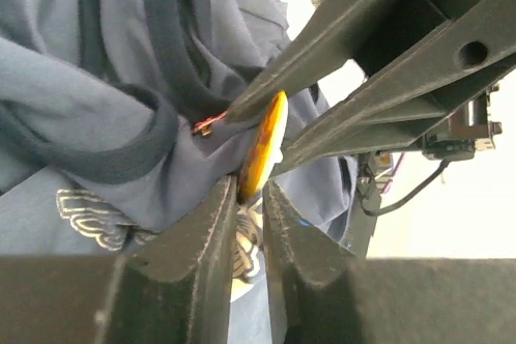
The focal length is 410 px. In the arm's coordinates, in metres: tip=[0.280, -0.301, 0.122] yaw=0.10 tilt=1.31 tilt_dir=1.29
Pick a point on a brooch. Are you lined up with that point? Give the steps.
Brooch: at (262, 144)
Where the gripper would land if it went straight down: (153, 193)
Offset right in the image: about -0.012 m, ignoring height (the point only appears right of the landing spot because of the viewpoint)
Offset up in the image: about 0.012 m
Image right, in the arm's axes = (cos(yaw), sin(yaw)) = (cos(0.10), sin(0.10)) = (0.995, 0.100)
Image up, in the arm's axes = (-sin(yaw), cos(yaw)) = (-0.100, 0.995)
Move = offset right * image right + offset up * image up = -0.012 * (0.995, 0.100) + 0.012 * (-0.100, 0.995) = (-0.013, 0.011) m
New position = tip + move = (0.280, -0.301) + (-0.013, 0.011) = (0.267, -0.290) m
Length of the move = sqrt((-0.013)^2 + 0.011^2) = 0.017 m
Lined up (within 0.02 m)? 0.017 < 0.02, so yes
